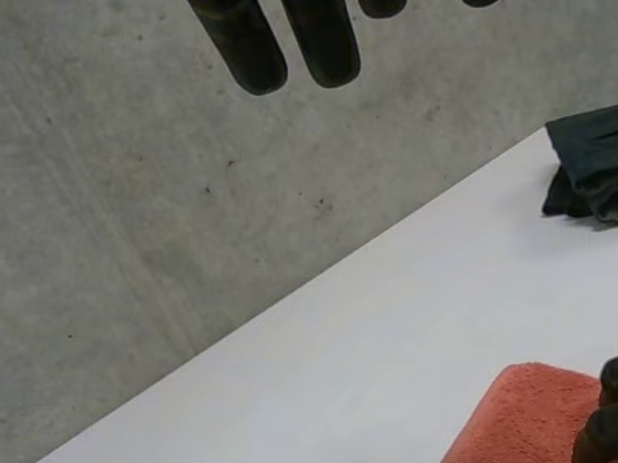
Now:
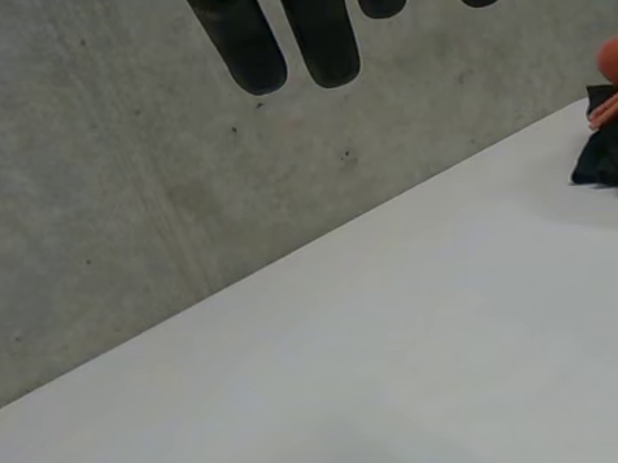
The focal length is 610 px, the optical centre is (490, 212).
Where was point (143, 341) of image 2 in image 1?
[130, 410]
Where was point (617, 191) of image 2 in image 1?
[586, 222]
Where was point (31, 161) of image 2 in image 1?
[4, 242]
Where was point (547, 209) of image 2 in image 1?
[521, 245]
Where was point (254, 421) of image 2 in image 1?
out of view
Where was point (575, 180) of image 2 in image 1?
[546, 212]
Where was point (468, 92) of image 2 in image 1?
[437, 128]
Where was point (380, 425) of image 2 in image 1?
out of view
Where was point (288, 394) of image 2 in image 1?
[278, 458]
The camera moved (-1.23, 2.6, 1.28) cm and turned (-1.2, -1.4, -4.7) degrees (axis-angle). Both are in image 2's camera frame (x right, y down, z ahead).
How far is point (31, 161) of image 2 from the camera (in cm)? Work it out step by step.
In image 1: (4, 242)
Lens distortion: too large to triangulate
Depth by eye ≈ 54.2 cm
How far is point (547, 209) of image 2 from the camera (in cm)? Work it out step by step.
In image 1: (521, 245)
Lens distortion: small
With the camera's turn undone = (521, 245) rotated by (1.2, 1.4, 4.7) degrees = (534, 235)
Parallax in y = 235 − 209 = 26 px
Pixels from centre = 235 − 212 = 23 px
Depth = (focal length × move down − pixels from centre × move ahead) / parallax = (610 × 2.6 − 23 × 1.28) / 26 = (1586 − 29.44) / 26 = 1556.56 / 26 = 59.9 cm
